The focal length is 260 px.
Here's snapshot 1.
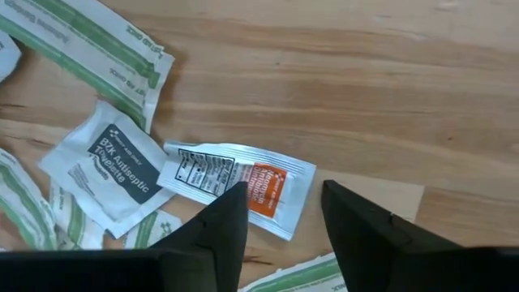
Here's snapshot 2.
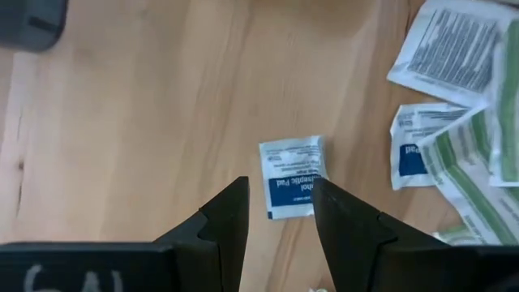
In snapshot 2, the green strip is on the right.
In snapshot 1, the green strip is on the left.
